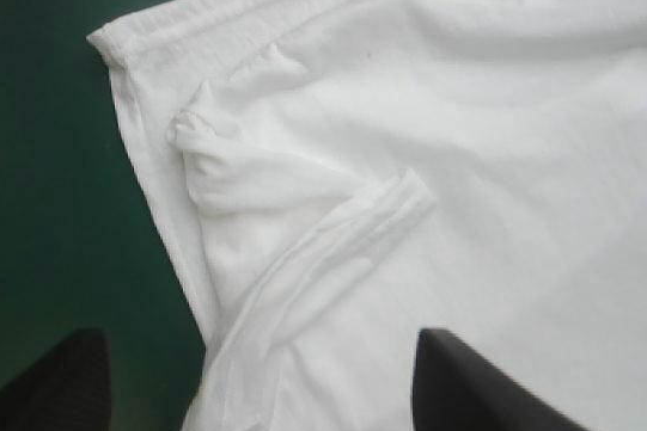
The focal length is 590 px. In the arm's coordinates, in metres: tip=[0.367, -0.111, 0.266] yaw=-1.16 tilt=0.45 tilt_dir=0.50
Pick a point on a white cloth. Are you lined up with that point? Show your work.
White cloth: pixel (422, 154)
Going straight down, the gripper lands at: (279, 309)
Error right in the picture ≈ 0.076 m
Error up in the picture ≈ 0.076 m
Picture right, in the arm's axes = (cos(yaw), sin(yaw)) = (cos(-1.16), sin(-1.16)) = (0.399, -0.917)
Picture up, in the arm's axes = (-sin(yaw), cos(yaw)) = (0.917, 0.399)
Move = error right * picture right + error up * picture up = 0.076 * (0.399, -0.917) + 0.076 * (0.917, 0.399) = (0.100, -0.039) m
New position = tip + move = (0.367, -0.111) + (0.100, -0.039) = (0.467, -0.150) m
Length of the move = sqrt(0.100^2 + (-0.039)^2) = 0.107 m
Lined up (within 0.02 m)? 0.107 >= 0.02, so no
